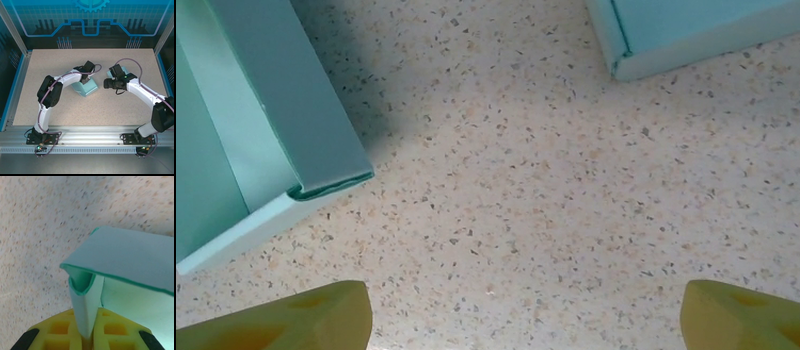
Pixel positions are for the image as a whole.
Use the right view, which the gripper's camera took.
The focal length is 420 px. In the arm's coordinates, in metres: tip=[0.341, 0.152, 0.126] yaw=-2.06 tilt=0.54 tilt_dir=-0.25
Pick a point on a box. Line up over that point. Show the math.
Box: pixel (251, 132)
Spot straight below the gripper: (557, 230)
Offset right in the picture ≈ -0.170 m
Offset up in the picture ≈ 0.052 m
Picture right, in the arm's axes = (cos(yaw), sin(yaw)) = (cos(-2.06), sin(-2.06)) = (-0.470, -0.883)
Picture up, in the arm's axes = (-sin(yaw), cos(yaw)) = (0.883, -0.470)
Move = offset right * picture right + offset up * picture up = -0.170 * (-0.470, -0.883) + 0.052 * (0.883, -0.470) = (0.126, 0.126) m
New position = tip + move = (0.341, 0.152) + (0.126, 0.126) = (0.467, 0.278) m
Distance to move = sqrt(0.126^2 + 0.126^2) = 0.178 m
Lined up already (within 0.02 m)? 0.178 >= 0.02, so no
